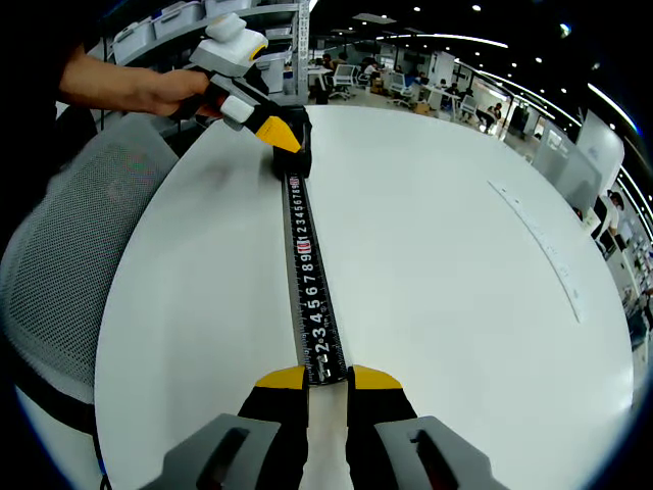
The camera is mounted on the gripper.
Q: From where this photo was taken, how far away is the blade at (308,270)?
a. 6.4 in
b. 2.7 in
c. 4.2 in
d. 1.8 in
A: a
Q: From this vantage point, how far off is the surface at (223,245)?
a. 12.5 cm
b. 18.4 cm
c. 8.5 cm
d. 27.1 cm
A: b
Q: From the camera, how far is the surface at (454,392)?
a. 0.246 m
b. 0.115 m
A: b
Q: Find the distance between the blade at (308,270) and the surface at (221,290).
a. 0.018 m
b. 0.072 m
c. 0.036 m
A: b
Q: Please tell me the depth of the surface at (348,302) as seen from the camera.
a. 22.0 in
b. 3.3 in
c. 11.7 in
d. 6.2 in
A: d
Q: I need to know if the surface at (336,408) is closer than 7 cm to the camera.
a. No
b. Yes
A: a
